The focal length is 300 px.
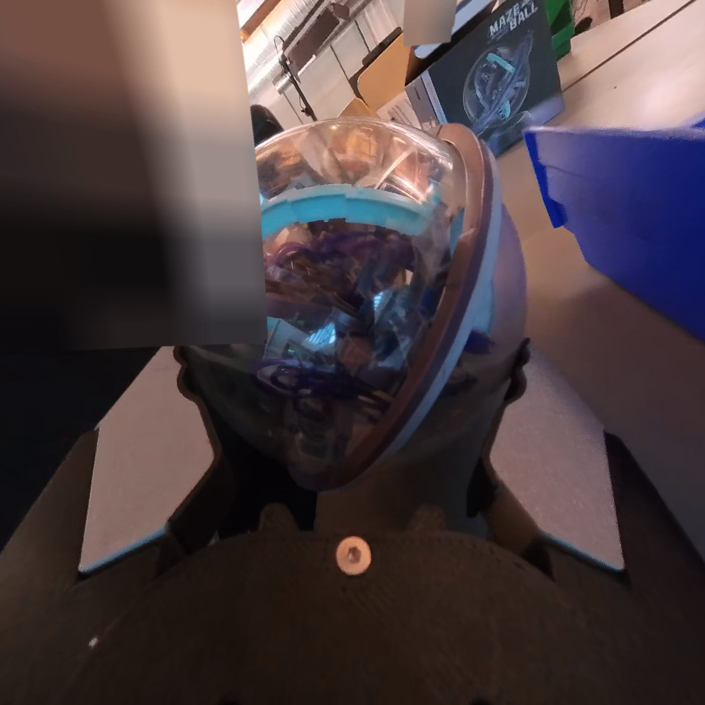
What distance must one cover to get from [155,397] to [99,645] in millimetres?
59

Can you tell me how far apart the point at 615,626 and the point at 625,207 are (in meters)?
0.156

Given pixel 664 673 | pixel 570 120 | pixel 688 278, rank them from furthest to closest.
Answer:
pixel 570 120, pixel 688 278, pixel 664 673

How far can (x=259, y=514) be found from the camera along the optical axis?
0.296 metres

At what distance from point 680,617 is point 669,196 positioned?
0.124 metres

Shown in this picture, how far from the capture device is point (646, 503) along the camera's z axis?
0.062m

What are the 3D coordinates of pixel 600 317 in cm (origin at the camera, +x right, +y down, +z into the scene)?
(14.9, -2.1, 17.7)

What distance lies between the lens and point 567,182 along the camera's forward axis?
0.544ft

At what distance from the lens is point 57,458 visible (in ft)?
0.690

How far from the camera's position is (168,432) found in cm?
7.7

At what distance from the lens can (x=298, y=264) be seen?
0.328 feet

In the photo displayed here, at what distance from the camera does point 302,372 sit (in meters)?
0.097

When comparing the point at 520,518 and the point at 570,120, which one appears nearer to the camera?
the point at 520,518

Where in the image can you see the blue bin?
[629, 213]

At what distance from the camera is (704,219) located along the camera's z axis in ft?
0.309

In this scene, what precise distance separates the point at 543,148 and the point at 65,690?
0.815 feet

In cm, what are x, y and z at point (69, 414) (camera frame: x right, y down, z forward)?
(-22.0, 4.8, 23.0)

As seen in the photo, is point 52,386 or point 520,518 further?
point 52,386
